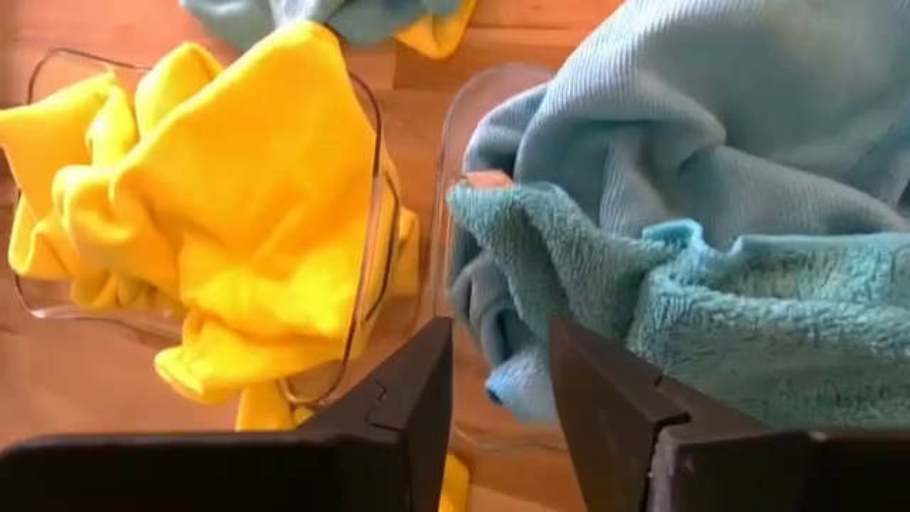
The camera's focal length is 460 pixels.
Would the blue towel at x=715, y=123 get closer to the centre if the camera's view shifted left? Answer: no
Would you need to subtract from the blue towel at x=715, y=123's x-coordinate to reach the centre's x? Answer: yes
